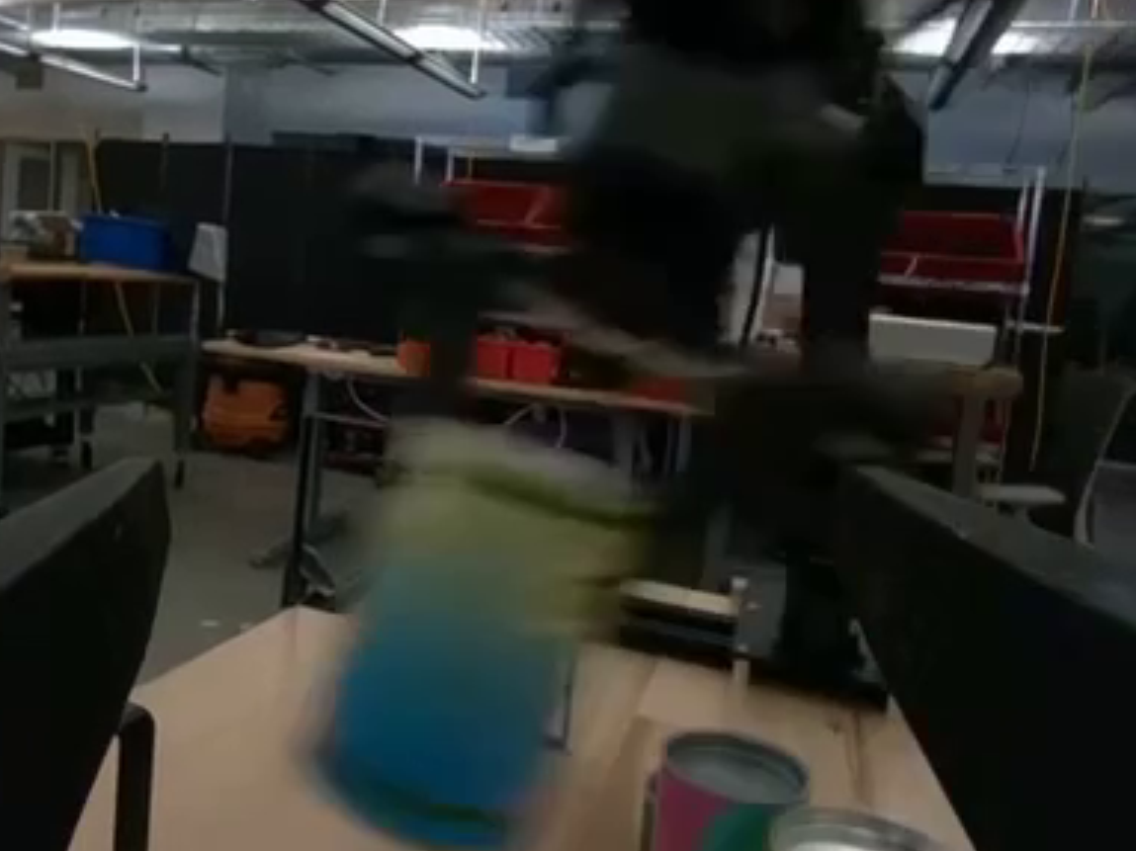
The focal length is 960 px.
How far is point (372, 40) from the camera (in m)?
4.85
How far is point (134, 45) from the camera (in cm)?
497.6
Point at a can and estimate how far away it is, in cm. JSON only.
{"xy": [731, 781], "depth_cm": 41.1}
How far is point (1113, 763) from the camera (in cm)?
7.1
